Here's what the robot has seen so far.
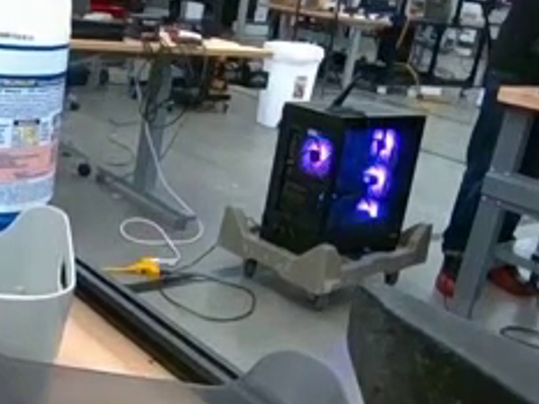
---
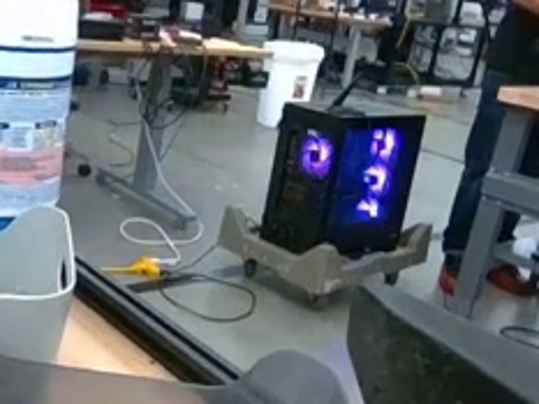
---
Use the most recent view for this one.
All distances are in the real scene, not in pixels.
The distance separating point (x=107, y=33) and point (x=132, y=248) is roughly 97.7 cm.
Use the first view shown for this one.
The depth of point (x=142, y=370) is 49.3 cm.
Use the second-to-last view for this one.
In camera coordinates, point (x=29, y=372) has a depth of 36.9 cm.
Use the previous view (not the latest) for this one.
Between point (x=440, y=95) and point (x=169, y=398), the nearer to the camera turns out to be point (x=169, y=398).
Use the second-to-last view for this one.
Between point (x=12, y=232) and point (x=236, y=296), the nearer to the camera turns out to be point (x=12, y=232).
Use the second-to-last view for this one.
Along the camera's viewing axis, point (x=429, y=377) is 9.3 cm out.
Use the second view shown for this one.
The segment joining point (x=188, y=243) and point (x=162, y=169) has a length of 100.5 cm.
